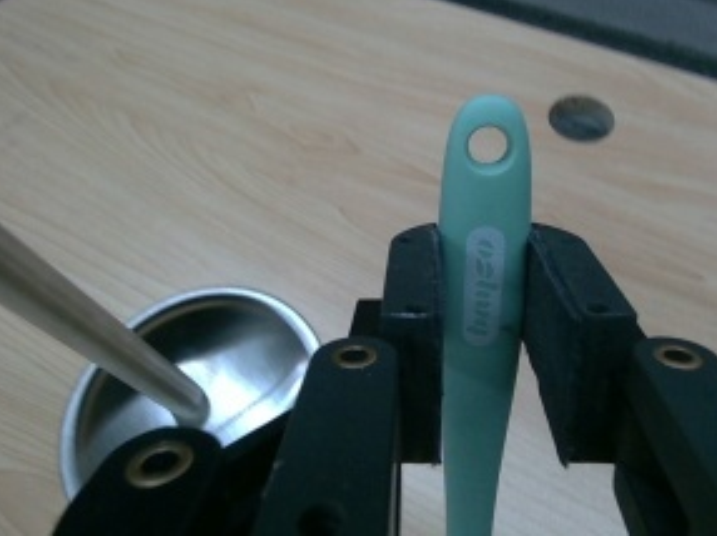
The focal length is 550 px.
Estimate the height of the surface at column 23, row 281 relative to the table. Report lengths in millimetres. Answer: 158
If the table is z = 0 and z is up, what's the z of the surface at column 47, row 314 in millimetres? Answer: 138
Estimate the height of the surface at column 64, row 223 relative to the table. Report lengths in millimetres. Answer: 0
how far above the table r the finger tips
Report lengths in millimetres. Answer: 205
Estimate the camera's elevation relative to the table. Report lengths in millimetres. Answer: 304
